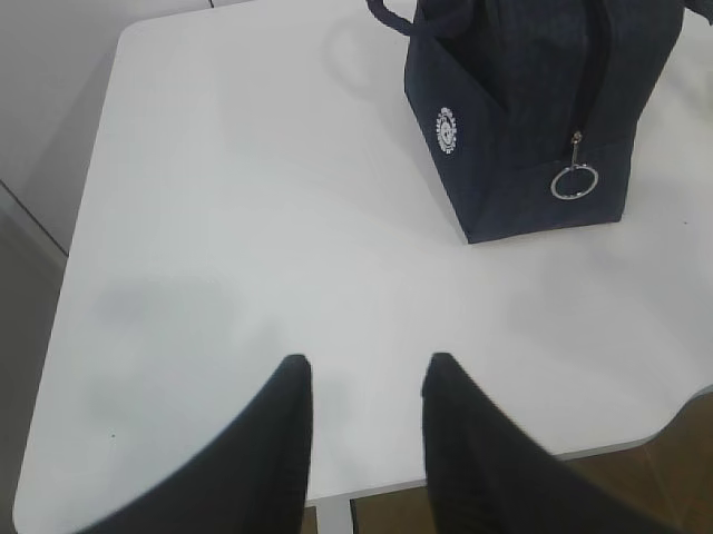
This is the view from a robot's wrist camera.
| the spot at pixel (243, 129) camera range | 54.7 cm |
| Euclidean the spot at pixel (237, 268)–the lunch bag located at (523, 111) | 24.7 cm |
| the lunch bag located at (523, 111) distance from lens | 33.1 cm |
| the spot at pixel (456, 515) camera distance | 8.7 cm |
